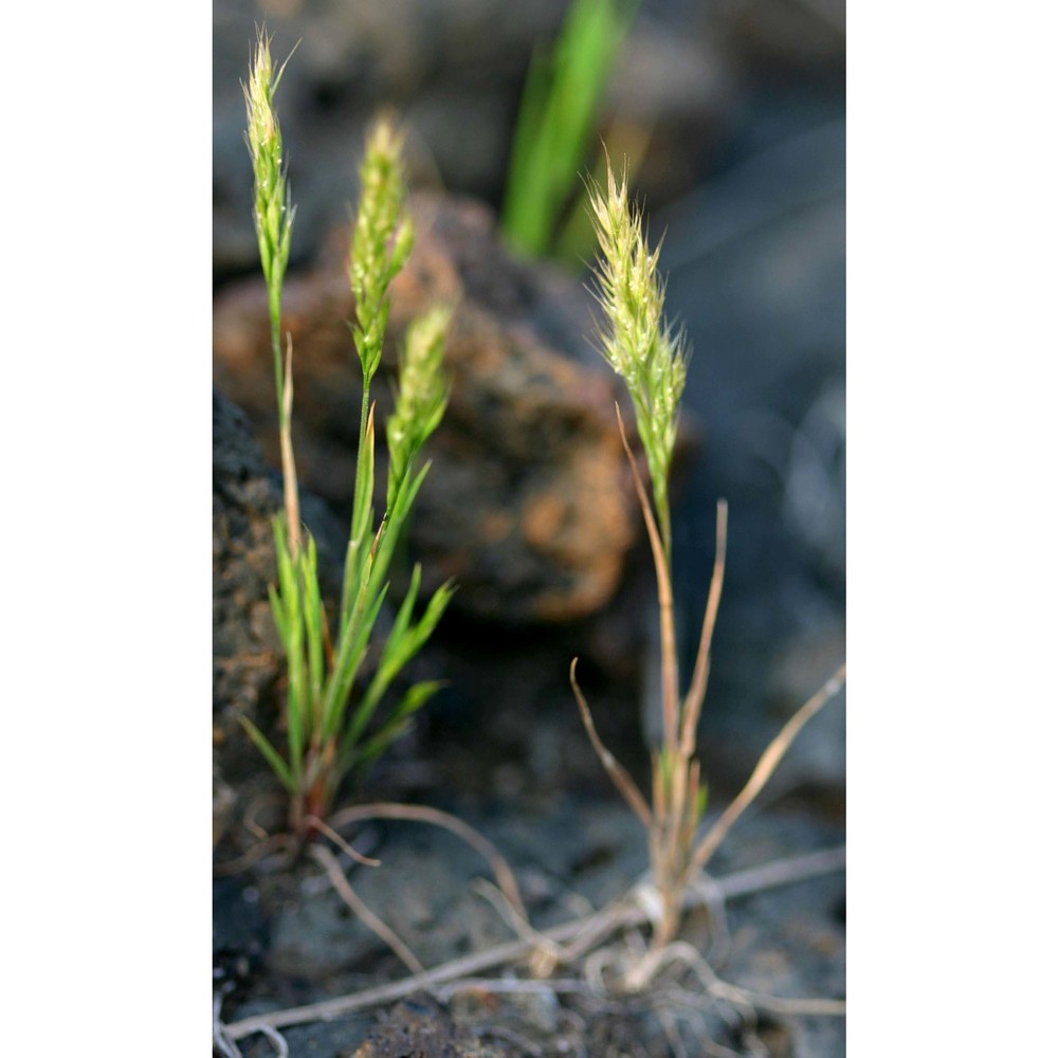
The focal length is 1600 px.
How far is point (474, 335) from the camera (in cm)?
21.8
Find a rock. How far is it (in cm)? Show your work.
Location: (493, 430)
Edges: (309, 271), (620, 569)
Size in pixels = √((620 − 309)² + (569 − 271)²) = 431 px
Physical size ≈ 6.0 cm
Distance = focal length × physical size / size in pixels = 1600 × 6.0 / 431 = 22.3 cm
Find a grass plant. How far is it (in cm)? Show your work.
Location: (659, 425)
Edges: (608, 165), (646, 978)
Size in pixels = √((646 − 608)² + (978 − 165)²) = 814 px
Physical size ≈ 9.3 cm
Distance = focal length × physical size / size in pixels = 1600 × 9.3 / 814 = 18.3 cm
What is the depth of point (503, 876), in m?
0.204
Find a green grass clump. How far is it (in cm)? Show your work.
Location: (370, 548)
Edges: (262, 34), (326, 815)
Size in pixels = √((326 − 262)² + (815 − 34)²) = 784 px
Physical size ≈ 8.7 cm
Distance = focal length × physical size / size in pixels = 1600 × 8.7 / 784 = 17.8 cm
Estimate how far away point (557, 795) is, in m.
0.222
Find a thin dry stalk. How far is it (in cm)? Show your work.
Location: (526, 949)
Edges: (225, 1034), (843, 852)
Size in pixels = √((843 − 225)² + (1034 − 852)²) = 644 px
Physical size ≈ 7.9 cm
Distance = focal length × physical size / size in pixels = 1600 × 7.9 / 644 = 19.6 cm
